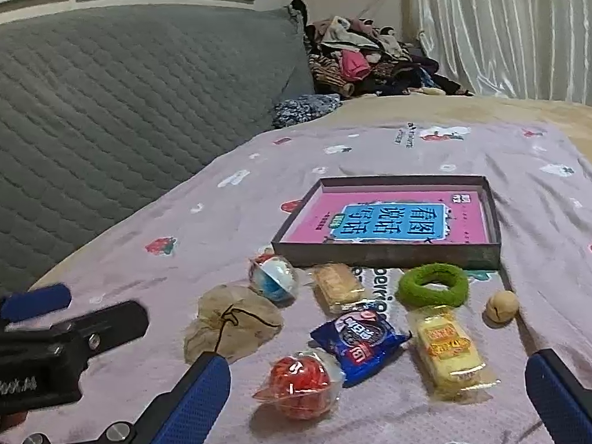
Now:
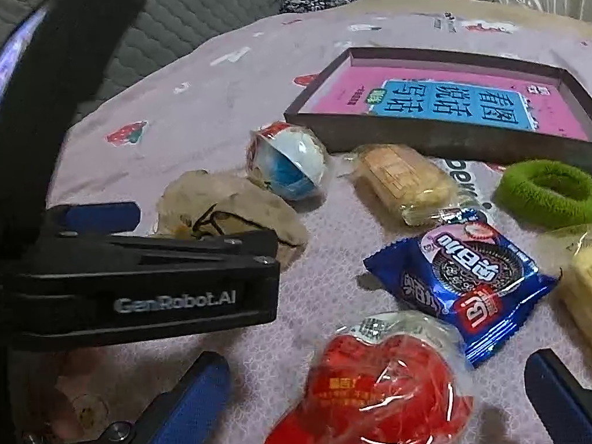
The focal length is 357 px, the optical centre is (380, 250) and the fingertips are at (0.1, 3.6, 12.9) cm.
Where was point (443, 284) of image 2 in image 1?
[344, 342]
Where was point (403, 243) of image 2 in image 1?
[330, 323]
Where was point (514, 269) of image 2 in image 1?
[382, 333]
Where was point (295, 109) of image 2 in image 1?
[278, 238]
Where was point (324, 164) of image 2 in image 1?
[293, 280]
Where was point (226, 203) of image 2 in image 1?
[238, 304]
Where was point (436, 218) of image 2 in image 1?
[349, 308]
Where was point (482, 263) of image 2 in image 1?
[365, 331]
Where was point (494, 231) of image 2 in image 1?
[376, 314]
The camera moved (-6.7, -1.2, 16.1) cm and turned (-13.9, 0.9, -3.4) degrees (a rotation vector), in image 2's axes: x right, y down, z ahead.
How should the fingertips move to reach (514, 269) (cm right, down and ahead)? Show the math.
In image 1: (382, 333)
Lens distortion: small
With the camera's turn undone = (382, 333) rotated by (13.9, -0.9, 3.4) degrees = (374, 245)
Disparity in x = 374 − 514 = -140 px
Pixels from centre = 374 − 380 = -6 px
Depth = (focal length × move right − pixels from centre × move ahead) / disparity = (357 × (-6.7) − (-6) × 16.1) / (-140) = (-2391.9 − (-96.6)) / (-140) = -2295.3 / (-140) = 16.4 cm
Right of the camera ≈ 6.5 cm
Down from the camera ≈ 0.9 cm
Offset = (right, down, depth) − fingertips = (6.5, 0.9, 16.4) − (0.1, 3.6, 12.9) = (6.4, -2.7, 3.5) cm
Between the fingers? no
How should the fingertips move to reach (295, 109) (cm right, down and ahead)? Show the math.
In image 1: (278, 238)
Lens distortion: too large to triangulate
Estimated depth ≈ 30.9 cm
Right of the camera ≈ -7.9 cm
Down from the camera ≈ -13.2 cm
Offset = (right, down, depth) − fingertips = (-7.9, -13.2, 30.9) − (0.1, 3.6, 12.9) = (-8.0, -16.8, 18.0) cm
Between the fingers? no
